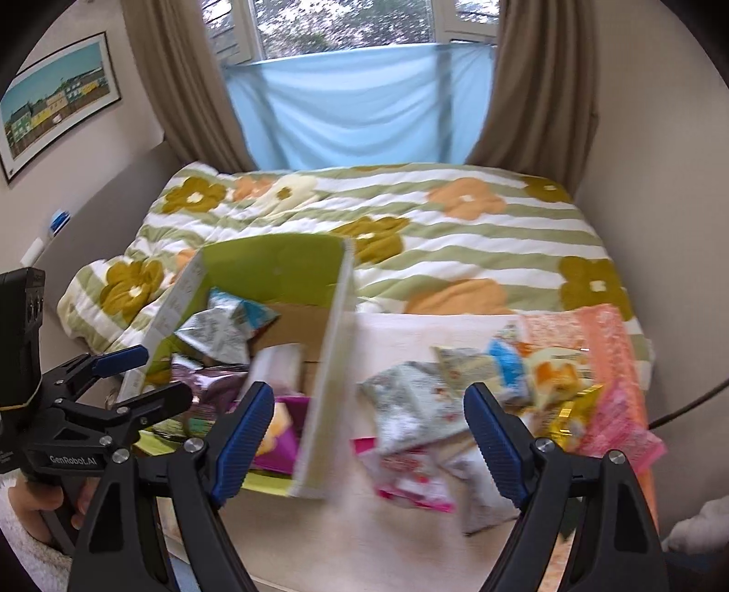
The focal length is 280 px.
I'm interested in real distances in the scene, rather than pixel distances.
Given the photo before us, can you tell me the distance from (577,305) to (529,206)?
0.444 metres

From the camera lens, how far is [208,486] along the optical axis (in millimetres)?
58

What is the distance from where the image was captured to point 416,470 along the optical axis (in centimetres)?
23.9

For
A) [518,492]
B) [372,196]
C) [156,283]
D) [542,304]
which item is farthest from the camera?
[372,196]

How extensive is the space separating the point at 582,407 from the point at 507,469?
9.56 inches

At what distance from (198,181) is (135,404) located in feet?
4.166

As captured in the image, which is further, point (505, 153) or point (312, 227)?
point (505, 153)

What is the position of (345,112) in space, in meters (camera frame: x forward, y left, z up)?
(1.174, 0.094, 0.904)

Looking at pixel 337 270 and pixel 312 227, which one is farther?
pixel 312 227

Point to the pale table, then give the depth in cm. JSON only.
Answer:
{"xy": [357, 541], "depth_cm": 21.9}

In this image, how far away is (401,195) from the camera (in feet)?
3.126

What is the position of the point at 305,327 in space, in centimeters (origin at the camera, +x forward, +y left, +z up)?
(40.8, 8.6, -4.5)

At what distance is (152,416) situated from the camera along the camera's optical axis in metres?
0.131

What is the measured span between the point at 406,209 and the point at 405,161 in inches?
23.74

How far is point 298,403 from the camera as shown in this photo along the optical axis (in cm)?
27.3

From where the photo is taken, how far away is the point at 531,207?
32.95 inches

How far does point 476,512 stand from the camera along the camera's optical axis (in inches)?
8.61

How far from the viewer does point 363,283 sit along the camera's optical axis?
69.5 centimetres
